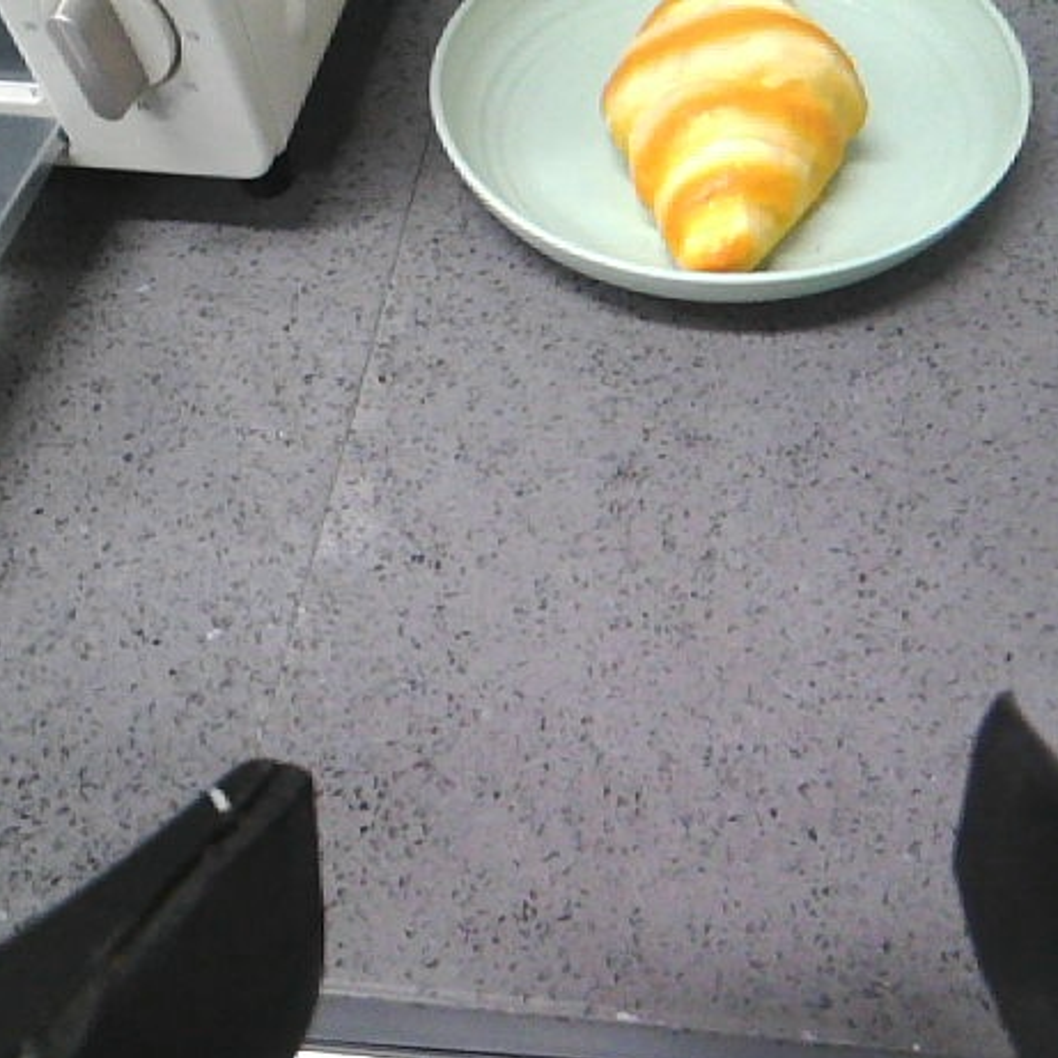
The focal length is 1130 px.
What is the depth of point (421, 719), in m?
0.284
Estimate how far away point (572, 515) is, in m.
0.316
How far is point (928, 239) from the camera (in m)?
0.333
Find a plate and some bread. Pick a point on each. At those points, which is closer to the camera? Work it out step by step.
Plate: pixel (522, 67), depth ~ 40.7 cm
Bread: pixel (733, 102), depth ~ 34.0 cm
Comparison: 34.0 < 40.7
Answer: bread
